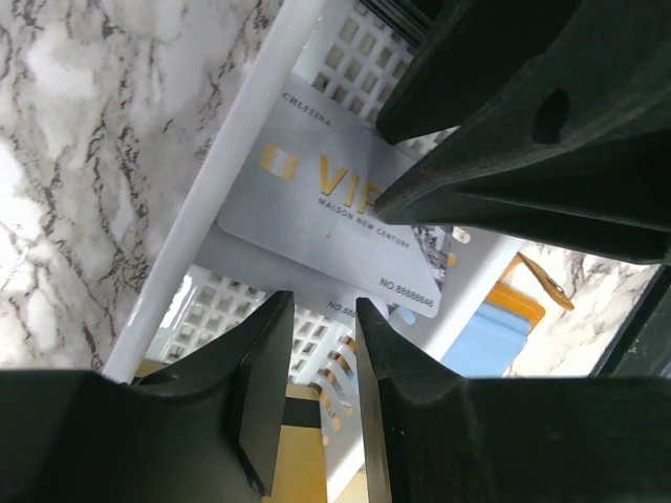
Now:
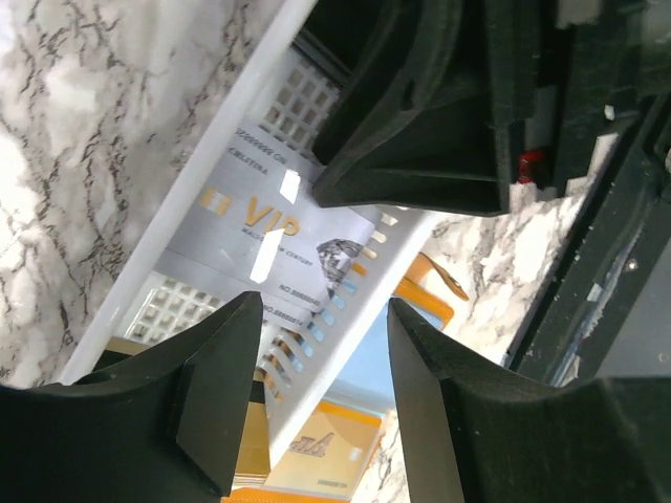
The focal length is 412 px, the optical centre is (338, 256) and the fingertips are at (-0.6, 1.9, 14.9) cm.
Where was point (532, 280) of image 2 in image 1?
[644, 267]
